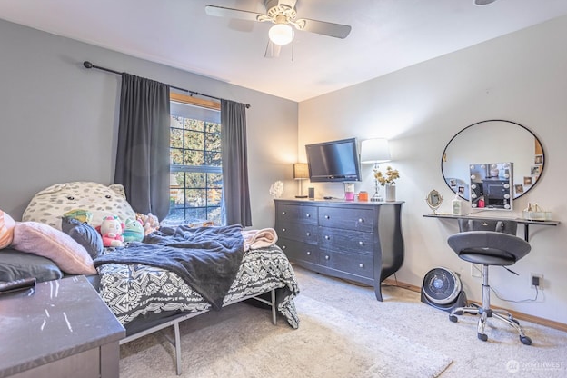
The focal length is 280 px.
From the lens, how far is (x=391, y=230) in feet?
9.90

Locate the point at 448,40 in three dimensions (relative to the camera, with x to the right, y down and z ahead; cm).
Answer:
(152, -137, 258)

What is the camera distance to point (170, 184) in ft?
10.3

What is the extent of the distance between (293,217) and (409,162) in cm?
154

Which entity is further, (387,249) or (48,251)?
(387,249)

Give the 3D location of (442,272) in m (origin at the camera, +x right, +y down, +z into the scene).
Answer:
(1.52, 0.79, 2.68)

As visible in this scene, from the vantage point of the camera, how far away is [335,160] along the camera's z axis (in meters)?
3.65

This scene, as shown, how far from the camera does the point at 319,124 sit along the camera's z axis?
413 centimetres

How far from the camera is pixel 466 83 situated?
9.03 ft

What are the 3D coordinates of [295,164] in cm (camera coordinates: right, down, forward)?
(18, -38, 424)

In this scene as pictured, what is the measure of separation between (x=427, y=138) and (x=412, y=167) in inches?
13.5

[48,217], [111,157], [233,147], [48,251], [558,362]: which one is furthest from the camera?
[233,147]

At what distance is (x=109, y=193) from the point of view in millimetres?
2547

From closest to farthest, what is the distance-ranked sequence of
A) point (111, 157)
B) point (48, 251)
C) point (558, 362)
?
point (48, 251)
point (558, 362)
point (111, 157)

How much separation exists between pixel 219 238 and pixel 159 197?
107cm

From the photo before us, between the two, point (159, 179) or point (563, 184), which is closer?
point (563, 184)

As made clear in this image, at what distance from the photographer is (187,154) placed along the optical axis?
132 inches

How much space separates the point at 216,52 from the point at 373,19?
1.49 meters

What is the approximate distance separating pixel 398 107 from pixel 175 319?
3.06 m

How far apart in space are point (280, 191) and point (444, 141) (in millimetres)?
2138

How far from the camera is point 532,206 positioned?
7.70 feet

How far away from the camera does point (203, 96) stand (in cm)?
339
